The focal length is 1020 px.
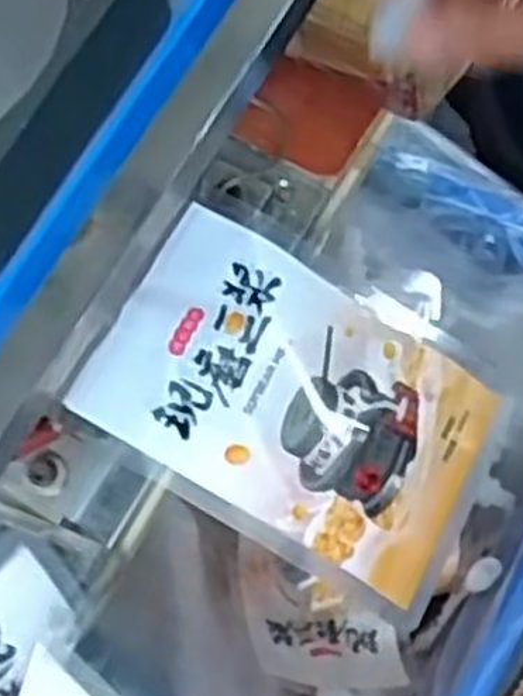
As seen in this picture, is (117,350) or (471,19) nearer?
(471,19)

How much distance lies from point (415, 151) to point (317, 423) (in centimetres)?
27.4

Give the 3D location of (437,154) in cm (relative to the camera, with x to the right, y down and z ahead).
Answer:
(10.6, -11.7, 60.9)

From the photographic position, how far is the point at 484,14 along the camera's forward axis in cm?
30.9

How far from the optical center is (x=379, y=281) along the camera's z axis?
630mm

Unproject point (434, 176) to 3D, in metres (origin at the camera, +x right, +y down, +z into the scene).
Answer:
(0.103, -0.101, 0.598)

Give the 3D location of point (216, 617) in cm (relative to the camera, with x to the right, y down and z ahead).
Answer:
(-2.5, 15.2, 58.6)

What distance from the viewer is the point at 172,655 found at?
0.558 meters

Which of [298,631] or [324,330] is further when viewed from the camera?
[298,631]

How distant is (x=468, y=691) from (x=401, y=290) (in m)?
0.234

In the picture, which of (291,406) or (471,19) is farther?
(291,406)

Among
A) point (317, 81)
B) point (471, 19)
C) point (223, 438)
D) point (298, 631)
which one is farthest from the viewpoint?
point (298, 631)

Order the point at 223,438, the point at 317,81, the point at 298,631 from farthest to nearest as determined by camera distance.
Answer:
1. the point at 298,631
2. the point at 317,81
3. the point at 223,438

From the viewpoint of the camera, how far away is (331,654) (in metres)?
0.599

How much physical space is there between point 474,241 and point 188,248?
27.6 cm

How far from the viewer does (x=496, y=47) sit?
0.314m

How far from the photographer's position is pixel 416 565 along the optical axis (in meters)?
0.388

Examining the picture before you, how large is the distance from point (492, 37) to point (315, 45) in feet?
0.435

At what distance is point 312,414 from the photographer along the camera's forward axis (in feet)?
1.262

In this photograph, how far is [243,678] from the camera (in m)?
0.569

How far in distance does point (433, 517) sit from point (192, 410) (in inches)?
4.03

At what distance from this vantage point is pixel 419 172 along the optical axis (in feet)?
1.966
